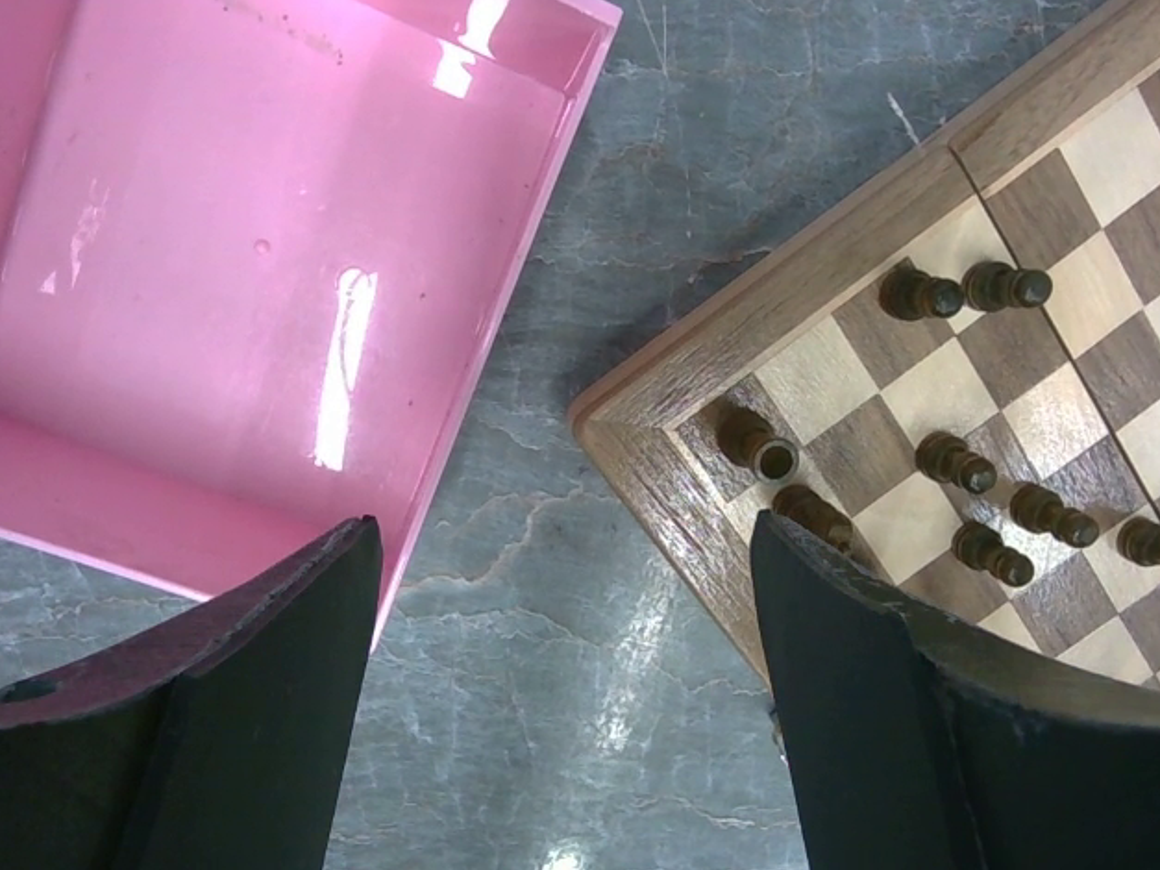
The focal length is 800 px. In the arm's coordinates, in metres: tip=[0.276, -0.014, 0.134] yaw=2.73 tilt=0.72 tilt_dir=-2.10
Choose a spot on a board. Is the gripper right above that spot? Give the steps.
Board: pixel (1131, 404)
Going straight down, the gripper lands at: (531, 428)
Error right in the picture ≈ 0.198 m
Error up in the picture ≈ 0.009 m
Picture right, in the arm's axes = (cos(yaw), sin(yaw)) = (cos(2.73), sin(2.73)) = (-0.916, 0.400)
Picture up, in the arm's axes = (-sin(yaw), cos(yaw)) = (-0.400, -0.916)
Move = error right × picture right + error up × picture up = 0.198 × (-0.916, 0.400) + 0.009 × (-0.400, -0.916) = (-0.185, 0.071) m
New position = tip + move = (0.276, -0.014) + (-0.185, 0.071) = (0.091, 0.057) m
Length of the move = √((-0.185)² + 0.071²) = 0.198 m
Lined up (within 0.02 m)? 0.198 ≥ 0.02, so no
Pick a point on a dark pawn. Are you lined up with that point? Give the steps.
Dark pawn: pixel (1147, 545)
Going straight down, the gripper lands at: (531, 428)
Error right in the picture ≈ 0.203 m
Error up in the picture ≈ -0.037 m
Picture right, in the arm's axes = (cos(yaw), sin(yaw)) = (cos(2.73), sin(2.73)) = (-0.916, 0.400)
Picture up, in the arm's axes = (-sin(yaw), cos(yaw)) = (-0.400, -0.916)
Move = error right × picture right + error up × picture up = 0.203 × (-0.916, 0.400) + (-0.037) × (-0.400, -0.916) = (-0.171, 0.115) m
New position = tip + move = (0.276, -0.014) + (-0.171, 0.115) = (0.105, 0.101) m
Length of the move = √((-0.171)² + 0.115²) = 0.206 m
Lined up (within 0.02 m)? 0.206 ≥ 0.02, so no
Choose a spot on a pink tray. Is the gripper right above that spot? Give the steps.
Pink tray: pixel (178, 197)
Going straight down, the gripper lands at: (531, 428)
Error right in the picture ≈ -0.108 m
Error up in the picture ≈ 0.074 m
Picture right, in the arm's axes = (cos(yaw), sin(yaw)) = (cos(2.73), sin(2.73)) = (-0.916, 0.400)
Picture up, in the arm's axes = (-sin(yaw), cos(yaw)) = (-0.400, -0.916)
Move = error right × picture right + error up × picture up = -0.108 × (-0.916, 0.400) + 0.074 × (-0.400, -0.916) = (0.069, -0.111) m
New position = tip + move = (0.276, -0.014) + (0.069, -0.111) = (0.345, -0.125) m
Length of the move = √(0.069² + (-0.111)²) = 0.131 m
Lined up (within 0.02 m)? 0.131 ≥ 0.02, so no
